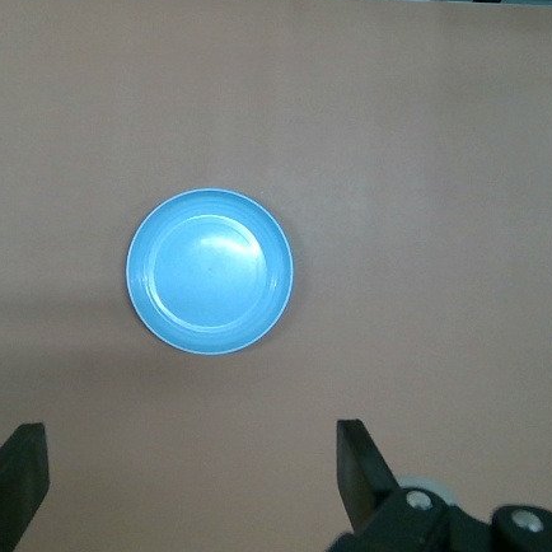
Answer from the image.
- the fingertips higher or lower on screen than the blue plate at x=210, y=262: Lower.
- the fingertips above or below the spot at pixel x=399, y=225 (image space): Below.
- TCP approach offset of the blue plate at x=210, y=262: 44.1 centimetres.
